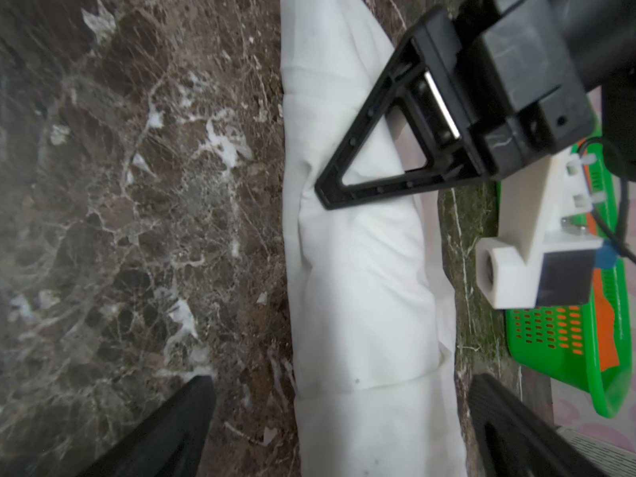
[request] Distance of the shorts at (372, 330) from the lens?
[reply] About 13.8 cm from the camera.
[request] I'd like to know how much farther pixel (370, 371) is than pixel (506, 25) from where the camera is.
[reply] 4.4 cm, approximately.
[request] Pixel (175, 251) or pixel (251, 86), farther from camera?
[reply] It would be pixel (251, 86).
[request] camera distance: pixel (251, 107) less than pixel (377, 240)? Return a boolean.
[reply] false
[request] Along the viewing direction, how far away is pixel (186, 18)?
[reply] Depth: 15.8 cm.
